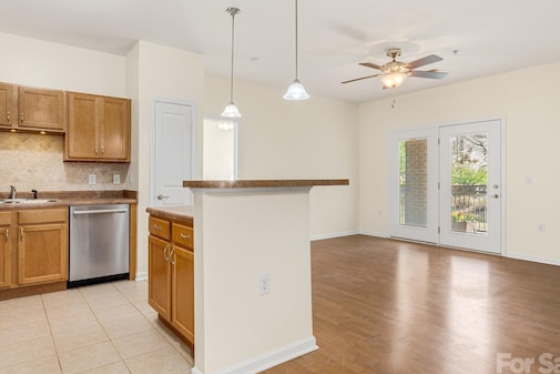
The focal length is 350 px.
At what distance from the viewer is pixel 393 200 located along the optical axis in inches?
271

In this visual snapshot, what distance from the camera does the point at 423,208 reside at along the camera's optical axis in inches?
255

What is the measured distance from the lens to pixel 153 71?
13.3 ft

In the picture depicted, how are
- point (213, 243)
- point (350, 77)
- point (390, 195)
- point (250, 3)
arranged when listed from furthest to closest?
point (390, 195), point (350, 77), point (250, 3), point (213, 243)

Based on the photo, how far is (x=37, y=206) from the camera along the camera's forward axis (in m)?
3.31

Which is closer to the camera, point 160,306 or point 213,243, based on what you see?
point 213,243

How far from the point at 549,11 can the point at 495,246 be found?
3386mm

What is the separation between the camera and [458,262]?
198 inches

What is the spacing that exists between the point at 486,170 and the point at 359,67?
2570mm

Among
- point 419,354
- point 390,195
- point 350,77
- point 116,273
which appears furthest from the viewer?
point 390,195

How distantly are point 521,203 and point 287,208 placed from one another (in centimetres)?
458

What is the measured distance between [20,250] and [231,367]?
2.58 m

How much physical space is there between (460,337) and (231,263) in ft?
5.94

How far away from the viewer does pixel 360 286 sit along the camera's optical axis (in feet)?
12.6

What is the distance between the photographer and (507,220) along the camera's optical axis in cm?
548

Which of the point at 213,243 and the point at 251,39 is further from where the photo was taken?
the point at 251,39

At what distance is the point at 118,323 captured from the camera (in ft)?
9.06

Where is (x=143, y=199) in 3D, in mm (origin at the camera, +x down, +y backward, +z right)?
(141, -4004, -1587)

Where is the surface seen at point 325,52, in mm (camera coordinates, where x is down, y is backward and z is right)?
(-1682, -4453, 559)

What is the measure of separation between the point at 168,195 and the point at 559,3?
14.2 feet

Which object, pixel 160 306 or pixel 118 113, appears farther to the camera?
pixel 118 113

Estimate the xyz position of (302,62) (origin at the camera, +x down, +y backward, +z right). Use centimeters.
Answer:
(-169, -482, 29)

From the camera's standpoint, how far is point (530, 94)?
5213 mm
